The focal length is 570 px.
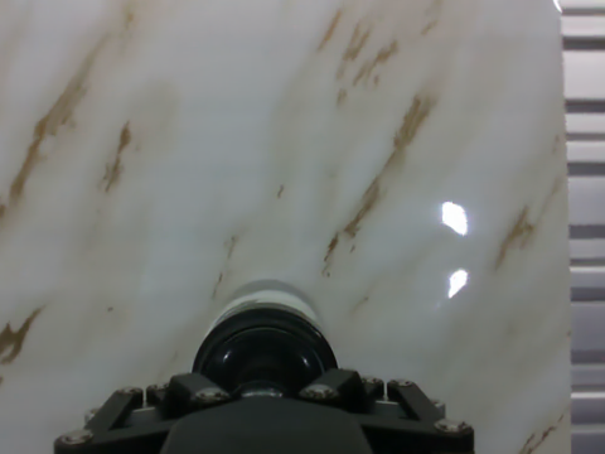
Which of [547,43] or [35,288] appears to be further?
[547,43]

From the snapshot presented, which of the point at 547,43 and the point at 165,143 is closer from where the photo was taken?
the point at 165,143

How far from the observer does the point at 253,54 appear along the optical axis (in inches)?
13.91

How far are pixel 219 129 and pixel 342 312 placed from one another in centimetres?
13.8

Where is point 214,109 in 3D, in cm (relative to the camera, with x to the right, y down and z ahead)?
(-5.5, -7.3, 35.2)

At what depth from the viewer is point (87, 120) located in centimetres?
34.4

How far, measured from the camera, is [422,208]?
0.365 metres

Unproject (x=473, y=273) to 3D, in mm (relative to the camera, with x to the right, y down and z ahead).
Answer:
(108, 29, 369)

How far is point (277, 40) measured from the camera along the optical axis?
35.5cm

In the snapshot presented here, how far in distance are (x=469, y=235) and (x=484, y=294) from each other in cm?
3.9

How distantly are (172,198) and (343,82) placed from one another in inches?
5.11

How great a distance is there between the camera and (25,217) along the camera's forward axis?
34.1 cm

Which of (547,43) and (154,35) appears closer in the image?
(154,35)

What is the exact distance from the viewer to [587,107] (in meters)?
0.377

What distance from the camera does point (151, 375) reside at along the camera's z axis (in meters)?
0.350

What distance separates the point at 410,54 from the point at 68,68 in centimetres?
21.2

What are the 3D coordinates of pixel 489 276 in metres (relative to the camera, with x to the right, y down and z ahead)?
(0.119, 0.032, 0.370)

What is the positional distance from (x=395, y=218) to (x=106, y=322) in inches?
7.52

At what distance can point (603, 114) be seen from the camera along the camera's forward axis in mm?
379

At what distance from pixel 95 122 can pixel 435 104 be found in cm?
21.3

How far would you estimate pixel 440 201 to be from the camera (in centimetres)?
36.6
